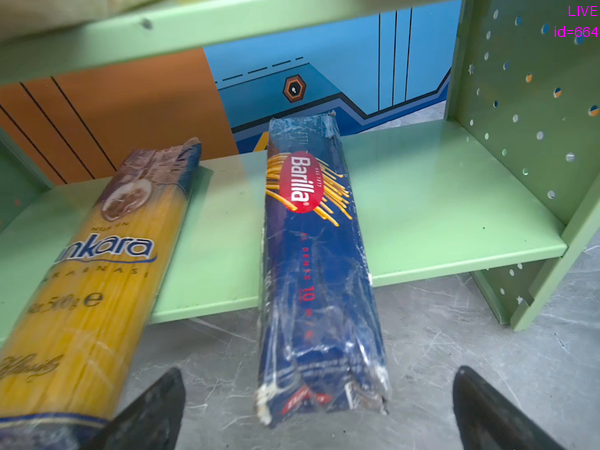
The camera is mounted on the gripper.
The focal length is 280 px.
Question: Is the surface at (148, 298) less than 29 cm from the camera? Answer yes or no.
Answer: Yes.

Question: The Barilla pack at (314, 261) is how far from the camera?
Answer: 14.6 cm.

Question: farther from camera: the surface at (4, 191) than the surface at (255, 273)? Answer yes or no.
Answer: Yes.

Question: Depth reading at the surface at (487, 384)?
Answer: 7.7 cm.

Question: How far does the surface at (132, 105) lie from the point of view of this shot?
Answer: 44.8 cm.

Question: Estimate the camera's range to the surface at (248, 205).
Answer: 26.7 cm.

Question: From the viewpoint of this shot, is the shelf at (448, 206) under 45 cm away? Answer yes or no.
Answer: Yes.

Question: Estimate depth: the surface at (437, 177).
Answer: 24.6 cm.

